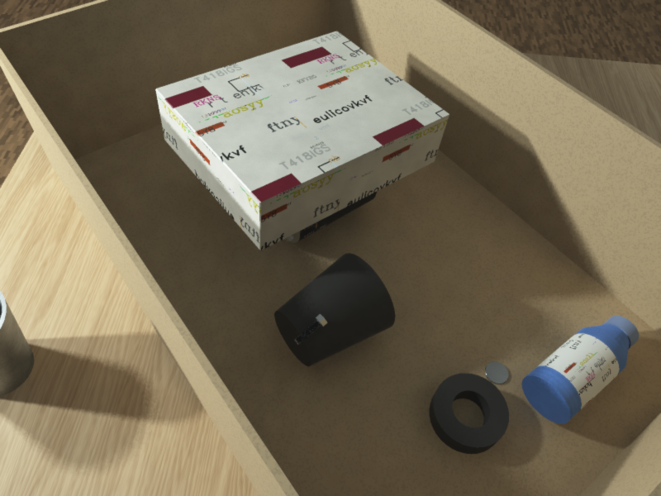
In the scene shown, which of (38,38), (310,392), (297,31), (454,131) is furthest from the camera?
(297,31)

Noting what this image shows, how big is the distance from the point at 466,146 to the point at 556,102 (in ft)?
0.452

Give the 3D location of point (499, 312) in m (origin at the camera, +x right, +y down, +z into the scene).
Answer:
(0.168, 0.065, 0.535)

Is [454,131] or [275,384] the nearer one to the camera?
[275,384]

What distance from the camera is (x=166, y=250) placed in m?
0.560

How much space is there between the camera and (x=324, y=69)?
1.765 ft

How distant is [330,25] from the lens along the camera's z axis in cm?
73.0

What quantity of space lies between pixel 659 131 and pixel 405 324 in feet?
1.556

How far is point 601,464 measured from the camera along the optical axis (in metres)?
0.453

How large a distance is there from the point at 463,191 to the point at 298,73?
23.7cm

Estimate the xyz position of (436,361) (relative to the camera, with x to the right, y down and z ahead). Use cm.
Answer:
(9.9, 10.6, 50.0)

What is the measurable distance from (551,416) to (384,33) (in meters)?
0.462

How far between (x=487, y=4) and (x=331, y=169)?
6.591 ft

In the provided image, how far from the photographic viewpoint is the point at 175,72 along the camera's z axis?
634 millimetres

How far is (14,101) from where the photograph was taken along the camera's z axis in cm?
165.7

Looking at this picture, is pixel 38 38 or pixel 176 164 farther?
pixel 176 164

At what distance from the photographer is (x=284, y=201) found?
1.419 ft

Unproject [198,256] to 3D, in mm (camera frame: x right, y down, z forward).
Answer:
(-136, 9, 557)

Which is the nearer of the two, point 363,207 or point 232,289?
point 232,289

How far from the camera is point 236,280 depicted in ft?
1.777

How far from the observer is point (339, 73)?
53.6 centimetres

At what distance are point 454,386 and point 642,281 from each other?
21.8 cm

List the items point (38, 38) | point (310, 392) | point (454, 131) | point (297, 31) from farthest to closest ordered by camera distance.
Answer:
1. point (297, 31)
2. point (454, 131)
3. point (38, 38)
4. point (310, 392)
